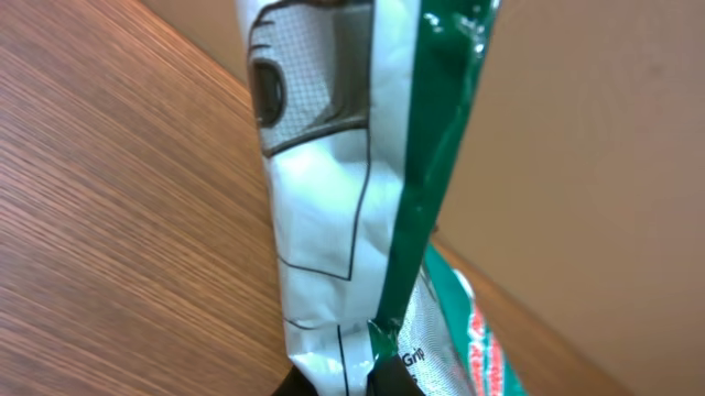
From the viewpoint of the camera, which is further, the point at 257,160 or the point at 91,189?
the point at 257,160

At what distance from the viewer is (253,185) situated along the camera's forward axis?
26.2 cm

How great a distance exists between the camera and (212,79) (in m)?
0.280

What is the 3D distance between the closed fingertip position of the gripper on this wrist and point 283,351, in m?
0.146

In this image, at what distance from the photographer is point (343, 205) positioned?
64 millimetres

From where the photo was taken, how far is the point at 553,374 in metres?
0.382

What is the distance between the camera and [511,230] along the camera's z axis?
0.318 meters

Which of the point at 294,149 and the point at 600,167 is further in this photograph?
the point at 600,167

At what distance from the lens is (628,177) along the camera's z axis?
245mm

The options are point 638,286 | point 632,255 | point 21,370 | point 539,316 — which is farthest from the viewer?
point 539,316

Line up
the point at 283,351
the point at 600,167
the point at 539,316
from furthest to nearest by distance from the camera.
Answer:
the point at 539,316, the point at 600,167, the point at 283,351

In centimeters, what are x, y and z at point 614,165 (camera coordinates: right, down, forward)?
(18.2, -2.2, 24.2)

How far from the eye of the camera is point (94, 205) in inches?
7.65

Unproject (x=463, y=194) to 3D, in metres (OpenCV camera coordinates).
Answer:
(0.098, -0.003, 0.307)

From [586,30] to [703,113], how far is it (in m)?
0.086

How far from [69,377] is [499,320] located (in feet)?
1.154

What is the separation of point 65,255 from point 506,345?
368 millimetres

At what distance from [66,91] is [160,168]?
0.224 feet

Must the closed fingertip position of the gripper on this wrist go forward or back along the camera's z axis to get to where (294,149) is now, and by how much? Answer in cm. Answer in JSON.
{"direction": "back", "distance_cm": 3.4}

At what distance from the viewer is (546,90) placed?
222 millimetres

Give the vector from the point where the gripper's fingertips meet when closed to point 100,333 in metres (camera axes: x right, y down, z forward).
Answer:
(-0.120, 0.032, 0.077)

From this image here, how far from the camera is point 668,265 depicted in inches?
11.34

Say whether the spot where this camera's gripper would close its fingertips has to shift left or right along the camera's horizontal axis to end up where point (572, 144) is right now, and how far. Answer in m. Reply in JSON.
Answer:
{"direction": "right", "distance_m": 0.153}

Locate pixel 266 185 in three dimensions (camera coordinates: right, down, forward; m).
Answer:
(-0.061, -0.009, 0.261)

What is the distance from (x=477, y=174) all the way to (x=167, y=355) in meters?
0.244

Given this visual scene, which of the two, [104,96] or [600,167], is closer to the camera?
[104,96]

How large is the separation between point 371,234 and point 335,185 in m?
0.012
